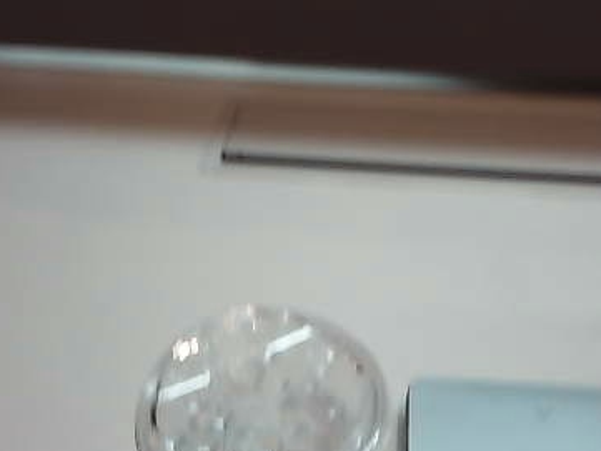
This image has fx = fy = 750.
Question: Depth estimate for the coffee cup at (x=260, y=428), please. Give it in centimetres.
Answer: Roughly 27.0 cm from the viewpoint.

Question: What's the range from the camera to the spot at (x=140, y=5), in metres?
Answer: I'd say 0.690 m.

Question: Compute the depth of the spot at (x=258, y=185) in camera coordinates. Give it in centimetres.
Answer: Roughly 58.6 cm from the viewpoint.

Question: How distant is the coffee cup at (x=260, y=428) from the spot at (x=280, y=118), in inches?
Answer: Straight line: 16.9 in.

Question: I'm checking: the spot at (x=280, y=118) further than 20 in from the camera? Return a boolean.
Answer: true

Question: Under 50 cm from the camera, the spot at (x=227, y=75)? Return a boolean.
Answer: false

